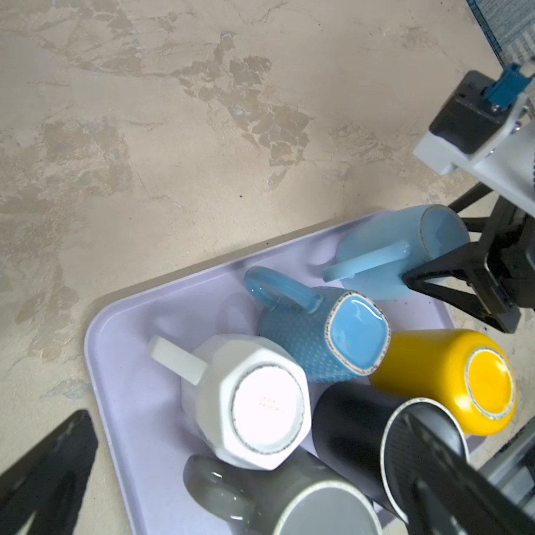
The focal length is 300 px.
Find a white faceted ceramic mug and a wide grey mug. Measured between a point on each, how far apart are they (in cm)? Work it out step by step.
White faceted ceramic mug: at (246, 398), depth ≈ 16.8 cm
Wide grey mug: at (290, 500), depth ≈ 16.3 cm
Offset across the image ≈ 5.6 cm
Depth offset = 16.8 - 16.3 = 0.5 cm
Straight-line distance = √(offset across the image² + depth offset²) = √(5.6² + 0.5²) = 5.6 cm
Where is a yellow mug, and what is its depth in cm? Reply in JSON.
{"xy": [451, 366], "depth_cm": 24.0}
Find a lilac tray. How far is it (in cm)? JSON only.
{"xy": [204, 305], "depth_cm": 28.5}
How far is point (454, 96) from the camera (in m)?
0.181
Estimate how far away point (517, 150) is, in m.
0.183
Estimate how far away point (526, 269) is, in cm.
19.2
